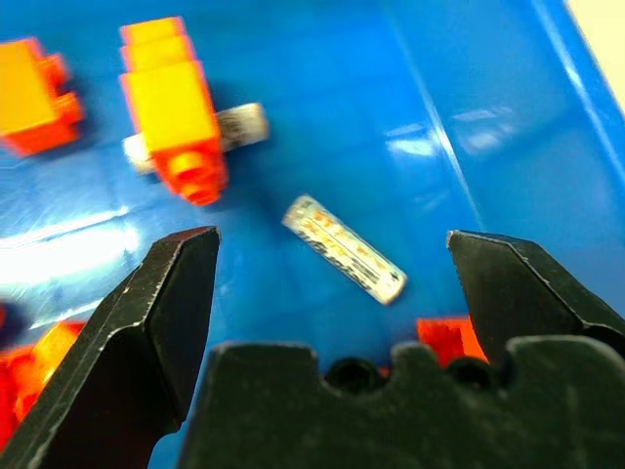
Which of the two, point (436, 294) or point (603, 106), is further from the camera? Tell me briefly.
point (436, 294)
So how far away from us is the free battery @ (343, 248) in this picture? Tell me briefly.
Depth: 134 mm.
camera to point (80, 145) distance pls
Tell me briefly.
136 mm from the camera.
hey which is further back, point (409, 65) or point (522, 30)
Tell me briefly.
Point (409, 65) is the farther one.
Given 190 mm, is point (74, 246) nearer the camera than that?
Yes.
Tell me the distance from the camera to point (547, 130). Tell me briefly.
113 mm, roughly.
Kindly provide the distance between the free battery @ (343, 248) and point (522, 30). Tell me briefly.
About 86 mm, straight-line.
